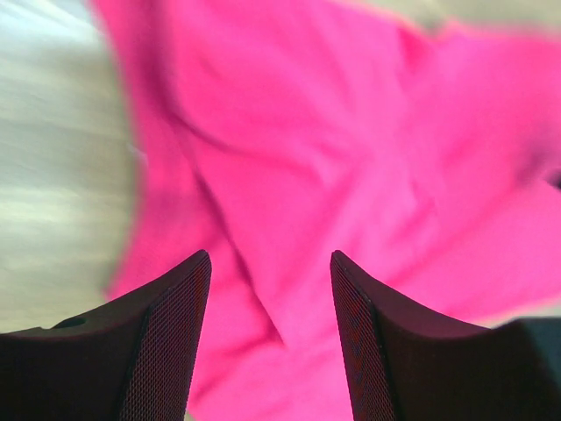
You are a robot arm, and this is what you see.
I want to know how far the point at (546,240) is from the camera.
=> 0.417 metres
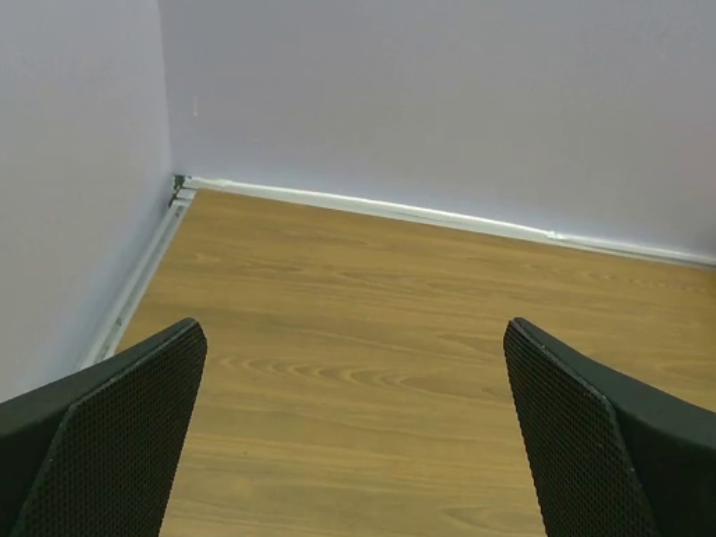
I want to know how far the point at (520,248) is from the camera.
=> 0.846 metres
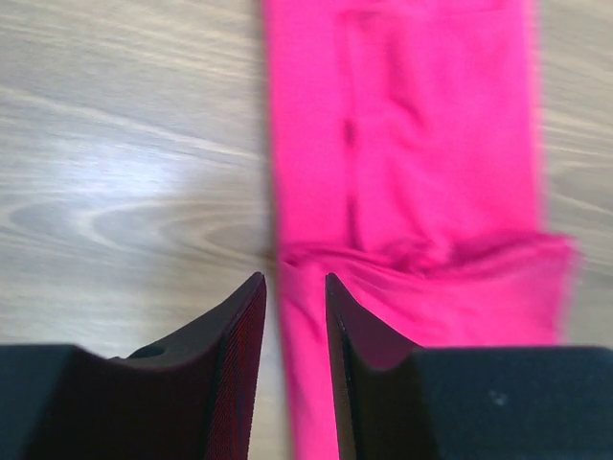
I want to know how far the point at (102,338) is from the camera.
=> 0.200 metres
